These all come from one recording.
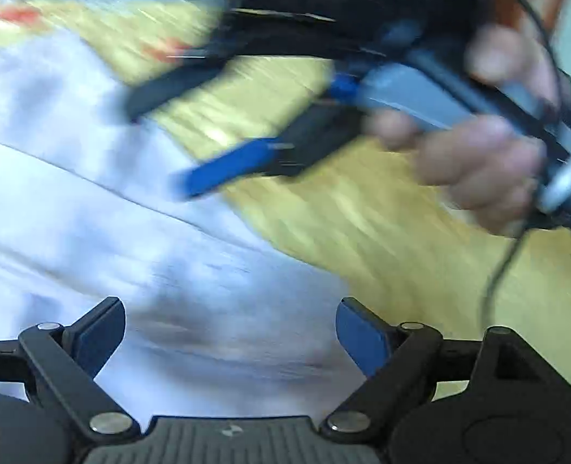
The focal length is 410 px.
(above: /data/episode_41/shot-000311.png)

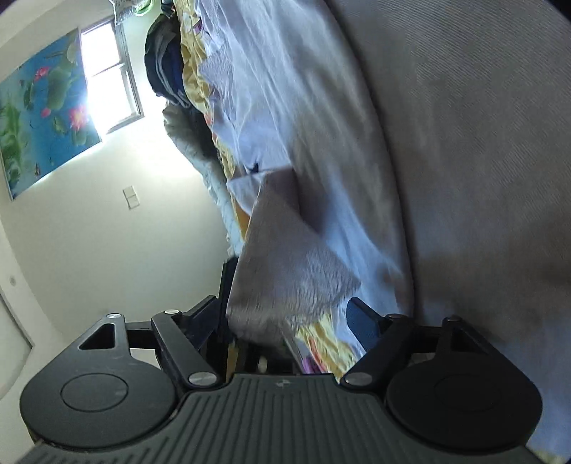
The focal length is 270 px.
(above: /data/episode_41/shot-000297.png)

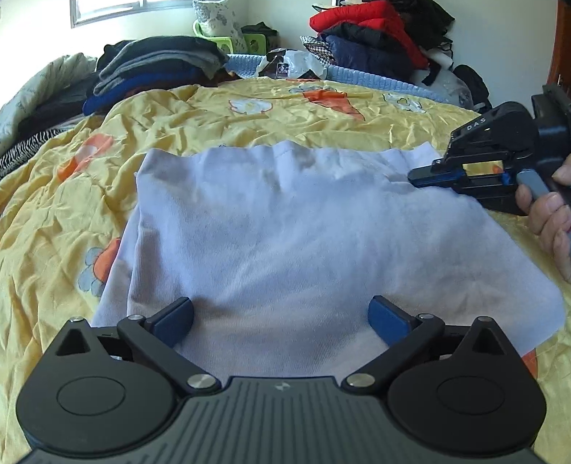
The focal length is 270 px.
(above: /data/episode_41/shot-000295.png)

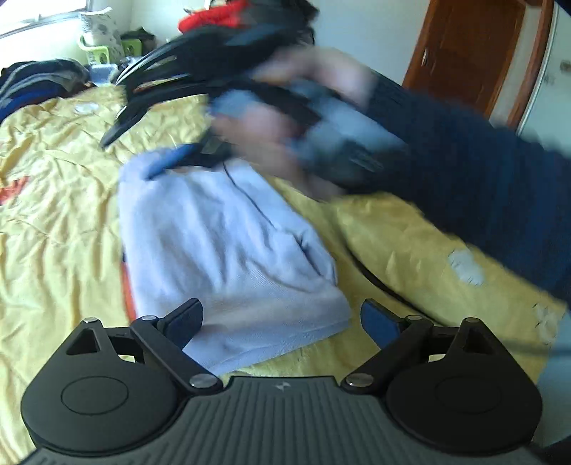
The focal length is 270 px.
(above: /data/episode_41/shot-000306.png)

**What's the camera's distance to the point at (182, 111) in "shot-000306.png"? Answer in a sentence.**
Looking through the camera, the point at (182, 111) in "shot-000306.png" is about 0.444 metres away.

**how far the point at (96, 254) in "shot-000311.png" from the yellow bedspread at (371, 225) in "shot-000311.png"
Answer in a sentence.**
The direct distance between the point at (96, 254) in "shot-000311.png" and the yellow bedspread at (371, 225) in "shot-000311.png" works out to 0.190 metres.

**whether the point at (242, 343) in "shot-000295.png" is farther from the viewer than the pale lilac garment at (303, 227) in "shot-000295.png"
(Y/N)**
N

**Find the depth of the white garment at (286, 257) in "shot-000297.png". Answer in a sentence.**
The distance from the camera to the white garment at (286, 257) in "shot-000297.png" is 0.138 metres.

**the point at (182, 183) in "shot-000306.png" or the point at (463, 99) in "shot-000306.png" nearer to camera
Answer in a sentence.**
Of the point at (182, 183) in "shot-000306.png" and the point at (463, 99) in "shot-000306.png", nearest the camera position is the point at (182, 183) in "shot-000306.png".

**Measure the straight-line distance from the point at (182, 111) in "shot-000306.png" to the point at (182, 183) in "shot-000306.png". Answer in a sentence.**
The direct distance between the point at (182, 111) in "shot-000306.png" and the point at (182, 183) in "shot-000306.png" works out to 0.279 metres.

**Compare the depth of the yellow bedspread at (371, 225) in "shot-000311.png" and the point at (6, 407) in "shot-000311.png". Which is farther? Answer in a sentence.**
Between the yellow bedspread at (371, 225) in "shot-000311.png" and the point at (6, 407) in "shot-000311.png", the one lying at greater depth is the yellow bedspread at (371, 225) in "shot-000311.png".

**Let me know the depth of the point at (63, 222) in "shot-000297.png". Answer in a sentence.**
Along the camera's viewing axis, the point at (63, 222) in "shot-000297.png" is 1.655 metres out.

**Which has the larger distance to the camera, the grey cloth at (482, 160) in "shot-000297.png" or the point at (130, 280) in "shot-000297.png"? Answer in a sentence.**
Of the grey cloth at (482, 160) in "shot-000297.png" and the point at (130, 280) in "shot-000297.png", the more remote from the camera is the point at (130, 280) in "shot-000297.png".

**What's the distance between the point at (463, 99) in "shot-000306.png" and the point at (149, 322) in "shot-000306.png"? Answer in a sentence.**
The actual distance between the point at (463, 99) in "shot-000306.png" and the point at (149, 322) in "shot-000306.png" is close to 2.417 metres.

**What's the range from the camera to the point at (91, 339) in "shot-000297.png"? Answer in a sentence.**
The distance from the camera to the point at (91, 339) in "shot-000297.png" is 0.060 metres.

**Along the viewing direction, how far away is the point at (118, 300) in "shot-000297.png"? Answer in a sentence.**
Seen from the camera, the point at (118, 300) in "shot-000297.png" lies at a depth of 1.988 metres.

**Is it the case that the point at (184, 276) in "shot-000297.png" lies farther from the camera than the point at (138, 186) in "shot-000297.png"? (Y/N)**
Y

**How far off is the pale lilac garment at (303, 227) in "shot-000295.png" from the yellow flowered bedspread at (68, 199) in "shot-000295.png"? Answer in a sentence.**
The pale lilac garment at (303, 227) in "shot-000295.png" lies at a distance from the yellow flowered bedspread at (68, 199) in "shot-000295.png" of about 0.227 metres.

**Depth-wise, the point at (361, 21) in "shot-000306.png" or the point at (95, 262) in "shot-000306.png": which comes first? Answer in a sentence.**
Comparing how far the point at (361, 21) in "shot-000306.png" and the point at (95, 262) in "shot-000306.png" are from the camera, the nearer is the point at (95, 262) in "shot-000306.png".

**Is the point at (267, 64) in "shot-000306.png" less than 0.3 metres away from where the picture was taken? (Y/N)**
Y

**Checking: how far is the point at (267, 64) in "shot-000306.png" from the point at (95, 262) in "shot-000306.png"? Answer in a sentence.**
Measured in 3D, the distance from the point at (267, 64) in "shot-000306.png" to the point at (95, 262) in "shot-000306.png" is 0.205 metres.

